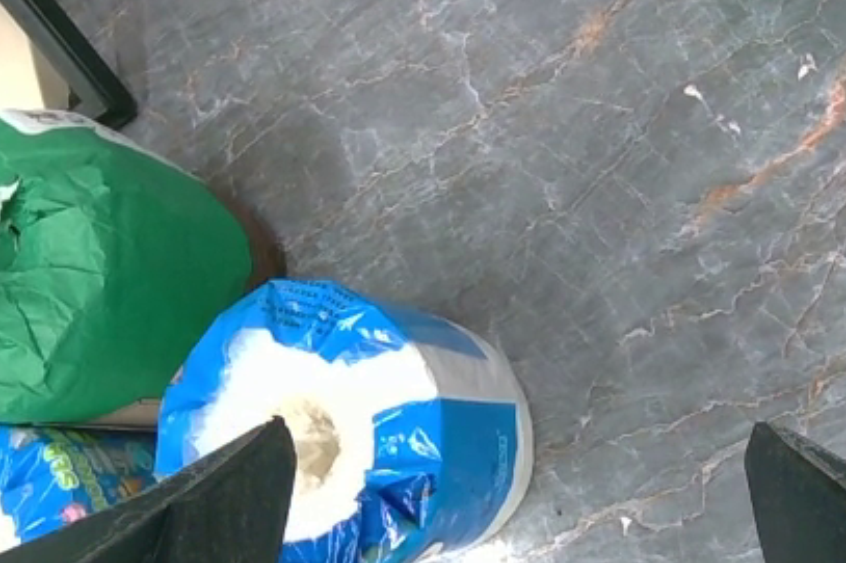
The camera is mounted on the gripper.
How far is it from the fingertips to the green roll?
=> The fingertips are 22.0 cm from the green roll.
